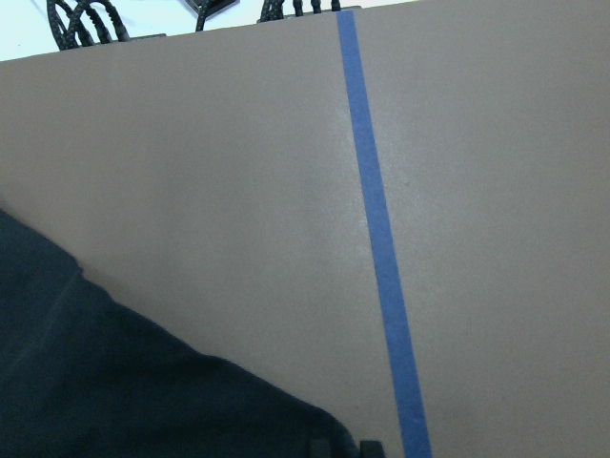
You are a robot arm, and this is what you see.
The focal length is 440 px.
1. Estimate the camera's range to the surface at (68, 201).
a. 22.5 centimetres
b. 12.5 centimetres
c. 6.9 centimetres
a.
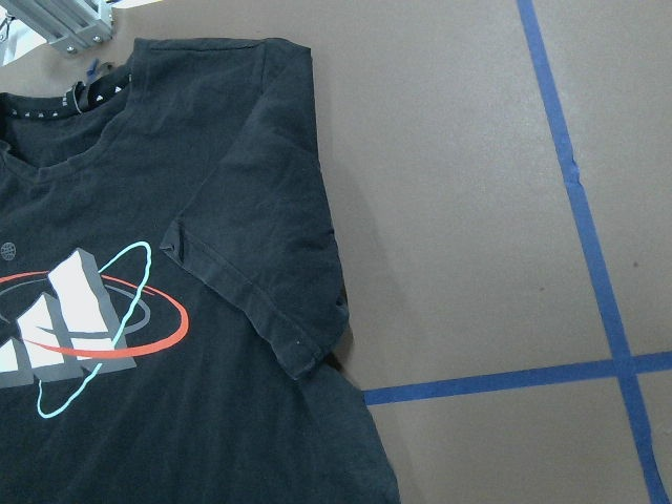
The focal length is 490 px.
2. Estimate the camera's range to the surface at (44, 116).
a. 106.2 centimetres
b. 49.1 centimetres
b.
